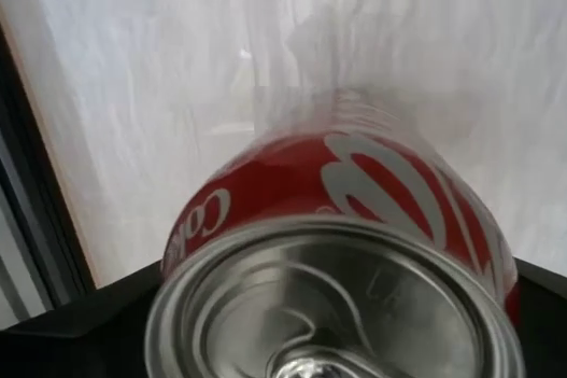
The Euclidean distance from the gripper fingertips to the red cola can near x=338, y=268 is 50 mm.
